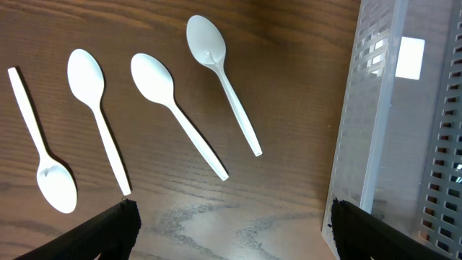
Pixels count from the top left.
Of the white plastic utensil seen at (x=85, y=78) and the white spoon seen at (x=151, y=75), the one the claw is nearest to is the white spoon.
